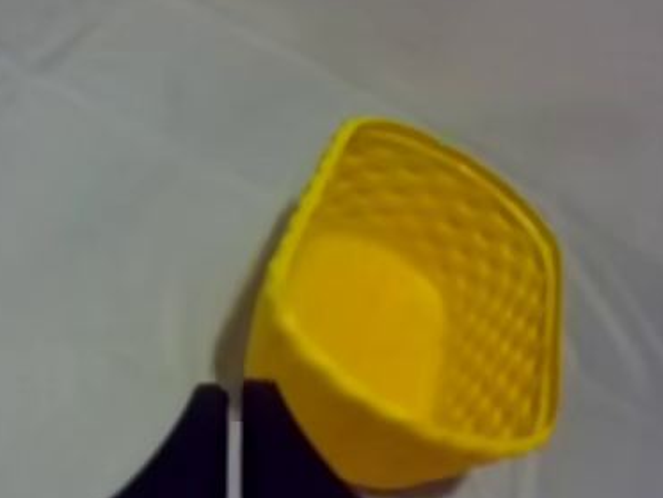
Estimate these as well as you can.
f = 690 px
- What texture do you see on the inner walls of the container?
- The inner walls have a bumpy, woven-looking texture.
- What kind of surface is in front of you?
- It is a pale grey or whitish surface with faint creases or lines across it.
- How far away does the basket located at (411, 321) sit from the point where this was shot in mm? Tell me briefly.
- Around 496 mm.
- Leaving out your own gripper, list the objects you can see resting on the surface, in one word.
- Basket
